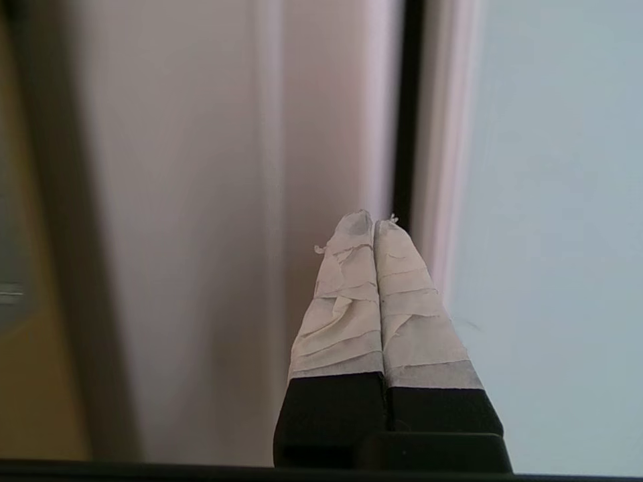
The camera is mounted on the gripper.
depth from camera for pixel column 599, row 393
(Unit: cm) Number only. 28.8
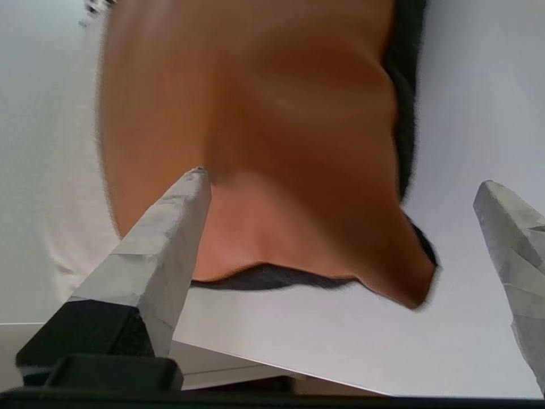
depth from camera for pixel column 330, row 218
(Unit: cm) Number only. 12.1
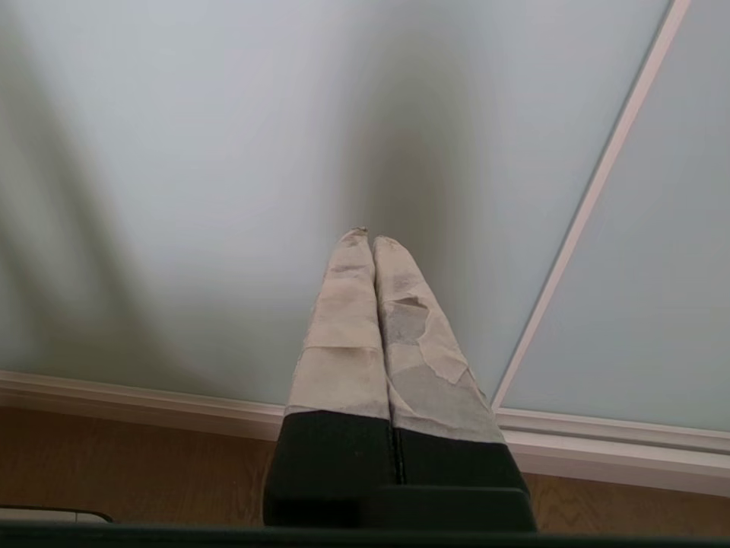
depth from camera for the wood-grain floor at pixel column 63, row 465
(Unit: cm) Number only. 75.0
